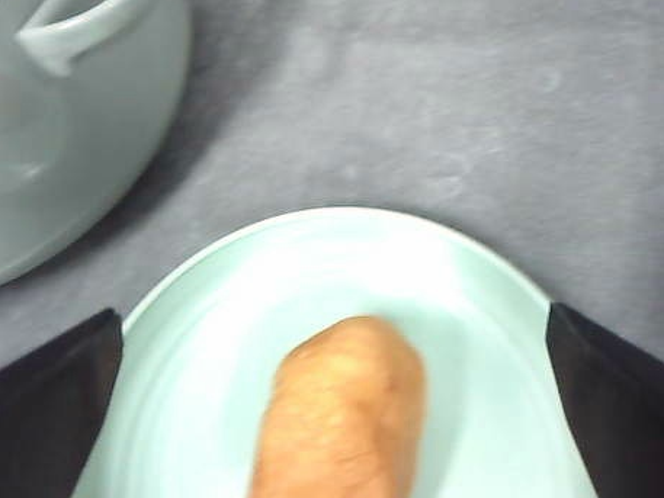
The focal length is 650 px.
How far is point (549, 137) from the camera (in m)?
0.303
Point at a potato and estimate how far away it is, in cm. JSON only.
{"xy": [339, 420], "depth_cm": 20.7}
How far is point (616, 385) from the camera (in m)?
0.100
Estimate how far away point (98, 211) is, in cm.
28.8
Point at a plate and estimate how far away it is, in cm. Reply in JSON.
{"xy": [484, 305], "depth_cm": 26.2}
